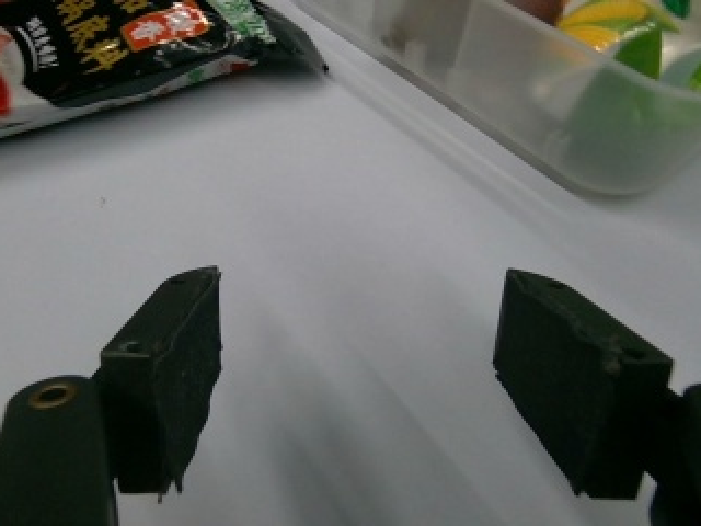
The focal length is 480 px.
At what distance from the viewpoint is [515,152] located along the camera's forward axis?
0.648 ft

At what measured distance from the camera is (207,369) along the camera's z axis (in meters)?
0.084

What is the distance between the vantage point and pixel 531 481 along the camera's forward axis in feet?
0.404

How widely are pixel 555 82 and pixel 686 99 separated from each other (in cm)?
3.8

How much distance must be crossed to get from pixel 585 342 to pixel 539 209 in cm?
11.6

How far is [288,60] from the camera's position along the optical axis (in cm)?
23.1

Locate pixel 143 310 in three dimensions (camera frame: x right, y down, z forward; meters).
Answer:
(-0.034, 0.008, 0.076)

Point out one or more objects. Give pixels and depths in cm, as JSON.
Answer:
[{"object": "tub", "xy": [548, 108], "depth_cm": 17.3}]

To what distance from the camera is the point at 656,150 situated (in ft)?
0.523

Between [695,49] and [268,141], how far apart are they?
0.147 metres

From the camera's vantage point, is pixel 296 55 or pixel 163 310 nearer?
pixel 163 310

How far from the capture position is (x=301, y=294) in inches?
5.97

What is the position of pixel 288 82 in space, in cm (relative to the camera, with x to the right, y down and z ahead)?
(-2.9, -8.4, 22.0)

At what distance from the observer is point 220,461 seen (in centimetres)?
12.0

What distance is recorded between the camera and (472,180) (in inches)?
7.41

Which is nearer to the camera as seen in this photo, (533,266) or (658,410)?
(658,410)

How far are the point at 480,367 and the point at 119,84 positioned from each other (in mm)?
162
